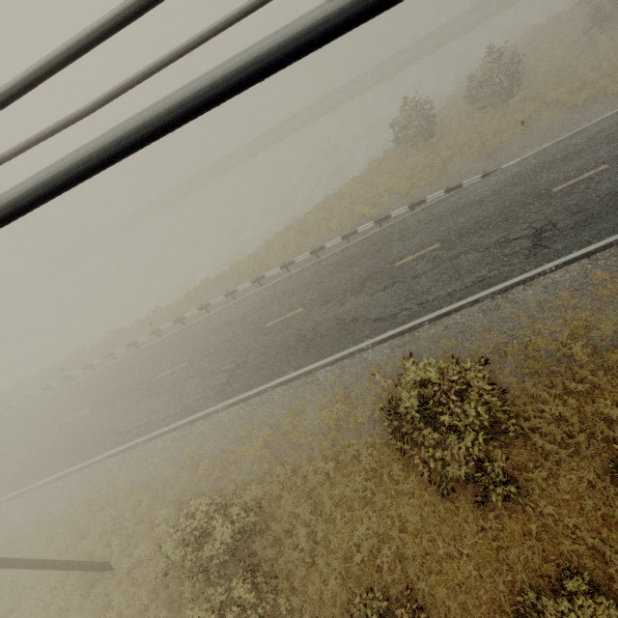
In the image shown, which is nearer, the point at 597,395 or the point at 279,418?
the point at 597,395

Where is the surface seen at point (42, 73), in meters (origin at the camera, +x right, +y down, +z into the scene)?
(-1.50, -1.32, 1.74)

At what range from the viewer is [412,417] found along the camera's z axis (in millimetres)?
7965

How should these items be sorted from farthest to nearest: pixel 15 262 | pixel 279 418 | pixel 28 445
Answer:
pixel 15 262
pixel 28 445
pixel 279 418

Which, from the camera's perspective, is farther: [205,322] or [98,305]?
[98,305]

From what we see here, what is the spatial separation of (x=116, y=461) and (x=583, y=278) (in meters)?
21.8

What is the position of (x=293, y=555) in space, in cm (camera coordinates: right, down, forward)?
(-50, 771, 966)

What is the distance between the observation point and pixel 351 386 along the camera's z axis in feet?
40.3

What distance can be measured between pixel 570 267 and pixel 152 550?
61.4 ft

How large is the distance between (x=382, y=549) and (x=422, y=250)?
12.0 metres

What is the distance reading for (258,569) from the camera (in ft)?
31.9

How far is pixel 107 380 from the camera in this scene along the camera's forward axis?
20359 millimetres

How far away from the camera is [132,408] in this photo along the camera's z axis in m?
17.2

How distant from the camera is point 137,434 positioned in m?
15.9

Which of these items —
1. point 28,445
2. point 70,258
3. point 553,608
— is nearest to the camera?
point 553,608

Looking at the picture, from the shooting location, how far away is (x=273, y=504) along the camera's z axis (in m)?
10.8

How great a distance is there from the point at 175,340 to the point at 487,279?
17743mm

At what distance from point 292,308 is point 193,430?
758 centimetres

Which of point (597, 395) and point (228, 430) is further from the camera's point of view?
point (228, 430)

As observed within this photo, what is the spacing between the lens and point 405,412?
25.9ft
